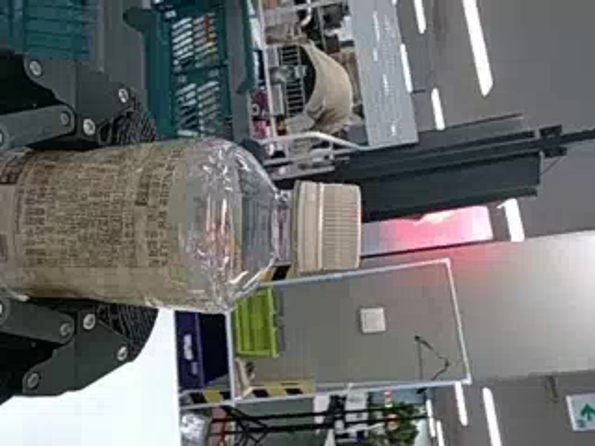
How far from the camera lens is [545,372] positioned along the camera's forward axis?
200.0cm

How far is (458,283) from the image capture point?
2.160m

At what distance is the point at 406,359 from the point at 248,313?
87.7cm

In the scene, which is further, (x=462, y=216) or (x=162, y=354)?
(x=462, y=216)

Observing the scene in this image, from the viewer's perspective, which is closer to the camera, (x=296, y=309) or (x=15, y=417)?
(x=15, y=417)

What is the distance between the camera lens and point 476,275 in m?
2.148

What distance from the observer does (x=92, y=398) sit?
1.841 feet

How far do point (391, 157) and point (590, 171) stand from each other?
1.902 meters

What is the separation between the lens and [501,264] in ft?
7.002

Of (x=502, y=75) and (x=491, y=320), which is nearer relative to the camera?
(x=491, y=320)

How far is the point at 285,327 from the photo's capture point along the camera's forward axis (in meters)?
2.290

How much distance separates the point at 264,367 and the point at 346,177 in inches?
50.10

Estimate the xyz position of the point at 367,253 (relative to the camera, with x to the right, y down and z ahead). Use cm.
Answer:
(40.1, 17.6, 232.0)

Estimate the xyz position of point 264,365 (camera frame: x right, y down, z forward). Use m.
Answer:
(-0.182, 0.801, 2.277)

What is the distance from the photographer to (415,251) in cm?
224.8

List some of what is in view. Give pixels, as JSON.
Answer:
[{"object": "ridged cap", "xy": [330, 225]}, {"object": "wide beige label", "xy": [90, 223]}]

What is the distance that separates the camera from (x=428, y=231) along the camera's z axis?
228.9 cm

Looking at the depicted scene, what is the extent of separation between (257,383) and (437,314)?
41.18 inches
